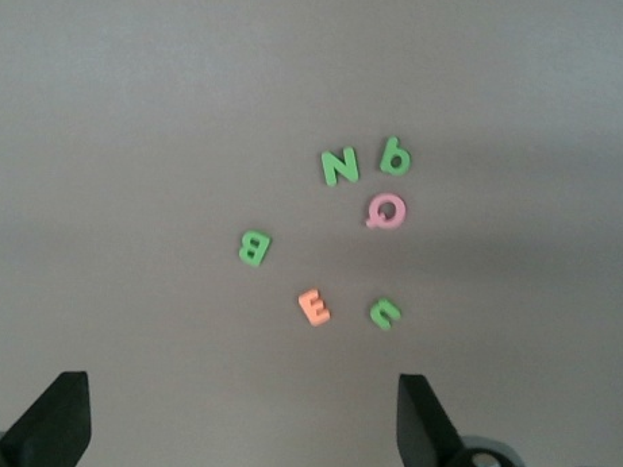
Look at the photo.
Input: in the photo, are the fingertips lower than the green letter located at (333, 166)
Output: yes
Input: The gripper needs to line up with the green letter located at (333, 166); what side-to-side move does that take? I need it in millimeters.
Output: right 62
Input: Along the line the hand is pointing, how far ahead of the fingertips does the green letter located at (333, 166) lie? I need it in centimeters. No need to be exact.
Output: 33
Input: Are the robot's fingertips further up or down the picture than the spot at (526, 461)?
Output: up
